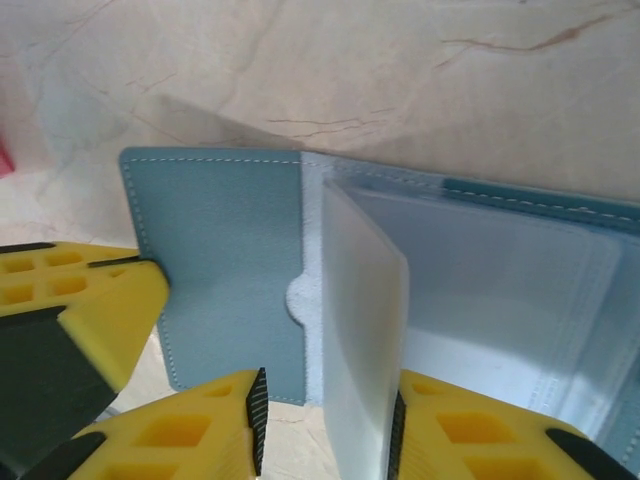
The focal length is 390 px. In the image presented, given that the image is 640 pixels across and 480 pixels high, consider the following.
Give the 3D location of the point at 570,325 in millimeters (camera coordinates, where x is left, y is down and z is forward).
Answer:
(-61, 20, 94)

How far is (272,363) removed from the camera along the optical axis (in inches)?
6.06

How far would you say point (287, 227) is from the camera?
125 millimetres

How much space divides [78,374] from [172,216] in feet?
0.178

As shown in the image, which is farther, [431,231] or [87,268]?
[87,268]

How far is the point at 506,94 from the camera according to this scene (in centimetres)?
8.4

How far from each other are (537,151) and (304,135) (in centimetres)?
6.0

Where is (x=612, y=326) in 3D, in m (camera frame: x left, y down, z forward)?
(-0.068, 0.019, 0.088)

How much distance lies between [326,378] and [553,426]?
0.301 feet

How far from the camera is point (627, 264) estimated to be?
0.271 feet

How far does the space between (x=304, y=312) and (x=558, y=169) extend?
8.9 cm

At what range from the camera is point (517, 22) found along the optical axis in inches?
3.08

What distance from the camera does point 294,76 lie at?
10.8cm

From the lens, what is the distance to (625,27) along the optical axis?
7.1 centimetres

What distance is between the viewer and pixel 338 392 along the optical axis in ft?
0.424

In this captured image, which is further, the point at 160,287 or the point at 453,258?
the point at 160,287
